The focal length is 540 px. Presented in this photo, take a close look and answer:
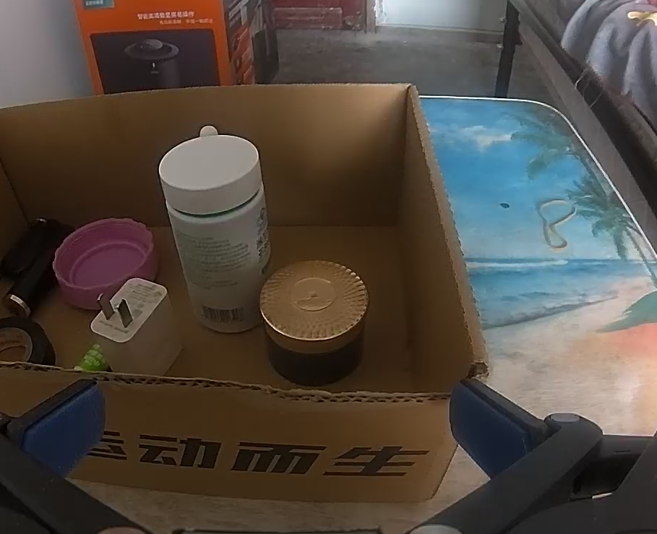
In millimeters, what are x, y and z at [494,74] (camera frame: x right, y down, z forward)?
(533, -598, 1573)

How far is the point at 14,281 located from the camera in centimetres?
33.8

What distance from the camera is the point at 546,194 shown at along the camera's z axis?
404mm

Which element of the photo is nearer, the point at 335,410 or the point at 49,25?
the point at 335,410

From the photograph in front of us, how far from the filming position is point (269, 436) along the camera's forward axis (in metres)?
0.179

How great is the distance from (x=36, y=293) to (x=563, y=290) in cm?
34.3

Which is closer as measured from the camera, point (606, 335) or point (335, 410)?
point (335, 410)

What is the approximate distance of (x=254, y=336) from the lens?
30.5cm

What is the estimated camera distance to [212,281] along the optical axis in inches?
10.90

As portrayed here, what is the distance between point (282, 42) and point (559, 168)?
153.4 centimetres

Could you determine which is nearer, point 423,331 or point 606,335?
point 423,331

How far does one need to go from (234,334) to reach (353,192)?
121 millimetres

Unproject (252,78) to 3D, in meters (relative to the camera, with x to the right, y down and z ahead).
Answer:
(-0.197, -0.503, 1.370)

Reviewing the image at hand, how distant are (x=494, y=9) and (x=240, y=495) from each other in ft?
6.373

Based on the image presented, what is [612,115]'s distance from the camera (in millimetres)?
595

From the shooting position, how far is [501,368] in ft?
0.942

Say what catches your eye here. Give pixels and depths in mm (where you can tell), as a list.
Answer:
- dropper bottle (208, 132)
- glue stick (92, 358): 275 mm
- box wall (139, 414): 173 mm
- white bottle (220, 226): 253 mm

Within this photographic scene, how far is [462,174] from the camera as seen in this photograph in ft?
1.390
